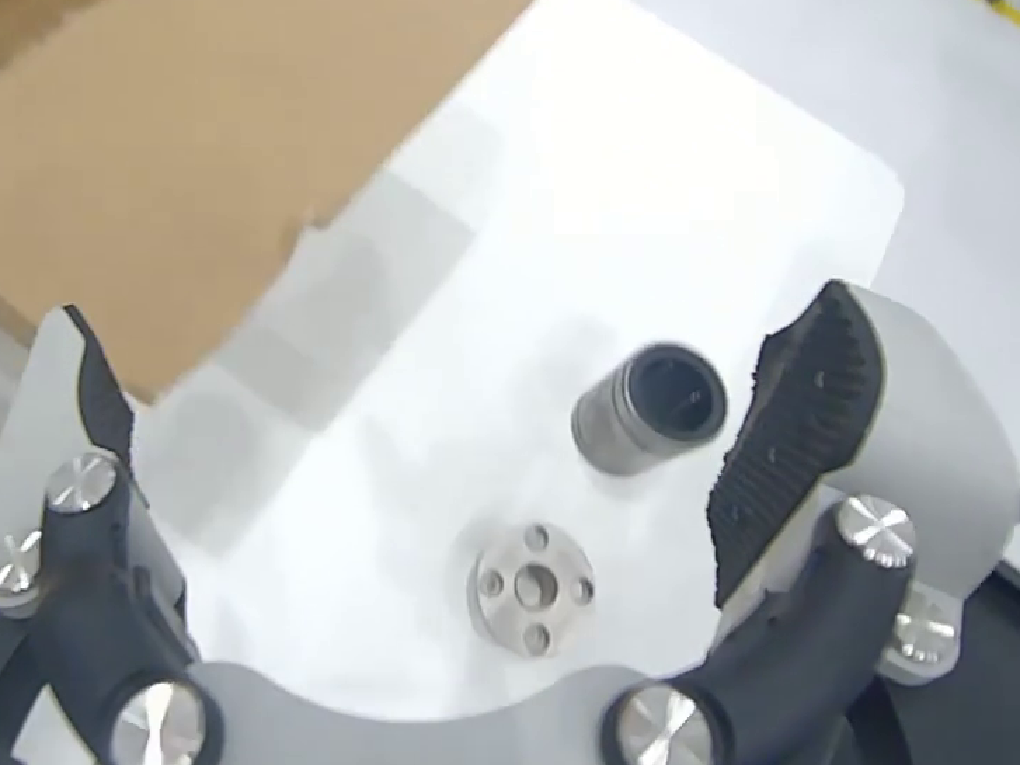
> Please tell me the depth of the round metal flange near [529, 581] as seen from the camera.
The depth is 315 mm.
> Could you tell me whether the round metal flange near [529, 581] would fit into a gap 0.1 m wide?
Yes
